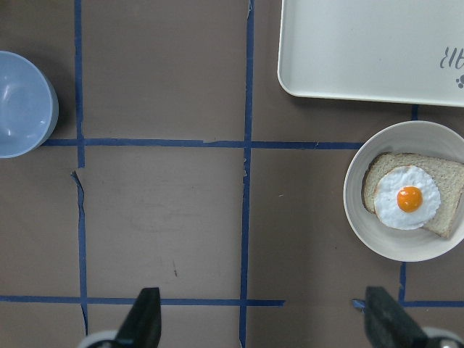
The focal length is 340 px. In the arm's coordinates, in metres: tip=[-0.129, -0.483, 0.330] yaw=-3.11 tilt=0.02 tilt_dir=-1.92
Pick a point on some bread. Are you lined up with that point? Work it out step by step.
Bread: at (446, 173)
Going straight down, the gripper lands at: (240, 193)
Offset right in the picture ≈ 0.292 m
Offset up in the picture ≈ 0.029 m
Picture right, in the arm's axes = (cos(yaw), sin(yaw)) = (cos(-3.11), sin(-3.11)) = (-1.000, -0.032)
Picture up, in the arm's axes = (-sin(yaw), cos(yaw)) = (0.032, -1.000)
Move = offset right × picture right + offset up × picture up = 0.292 × (-1.000, -0.032) + 0.029 × (0.032, -1.000) = (-0.291, -0.038) m
Target = tip + move = (-0.129, -0.483) + (-0.291, -0.038) = (-0.420, -0.521) m
Length of the move = √((-0.291)² + (-0.038)²) = 0.293 m
Lined up (within 0.02 m)? 0.293 ≥ 0.02, so no
